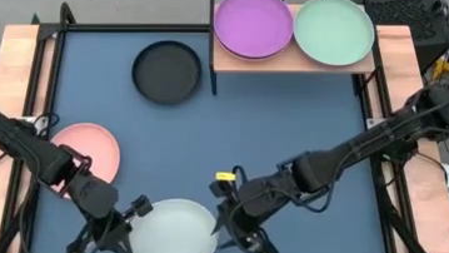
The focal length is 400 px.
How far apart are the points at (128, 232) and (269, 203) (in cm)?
28.9
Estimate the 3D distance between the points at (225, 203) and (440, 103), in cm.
42.0
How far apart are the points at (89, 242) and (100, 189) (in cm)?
16.1
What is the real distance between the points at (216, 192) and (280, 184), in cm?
16.7
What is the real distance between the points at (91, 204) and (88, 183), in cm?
3.6
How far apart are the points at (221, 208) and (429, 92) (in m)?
0.43
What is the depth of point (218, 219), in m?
0.79
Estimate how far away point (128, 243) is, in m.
0.78
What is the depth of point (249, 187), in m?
0.67
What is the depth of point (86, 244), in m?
0.76
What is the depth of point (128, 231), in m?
0.77
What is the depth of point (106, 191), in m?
0.68
